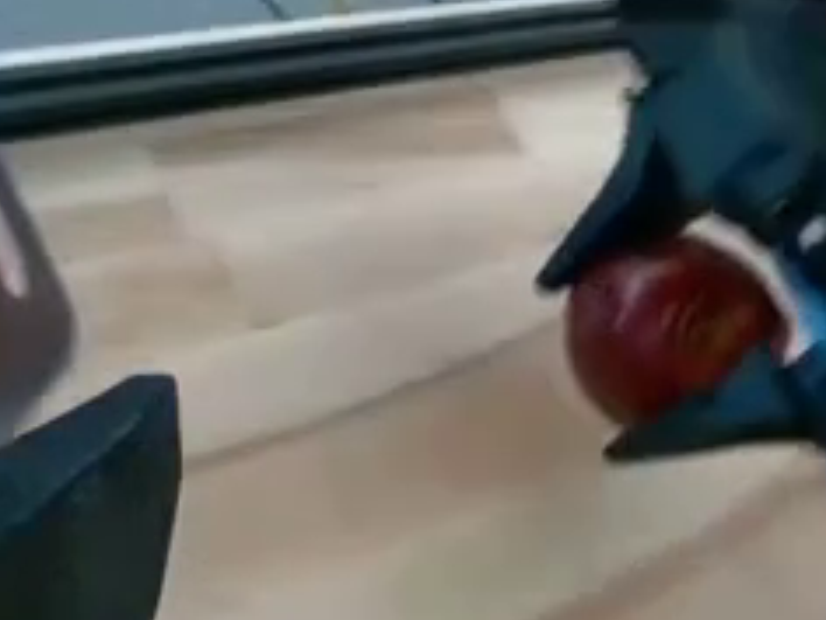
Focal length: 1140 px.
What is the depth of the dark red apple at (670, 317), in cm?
38.8
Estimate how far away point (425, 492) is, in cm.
40.4
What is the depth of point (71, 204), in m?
0.411
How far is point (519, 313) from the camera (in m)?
0.468
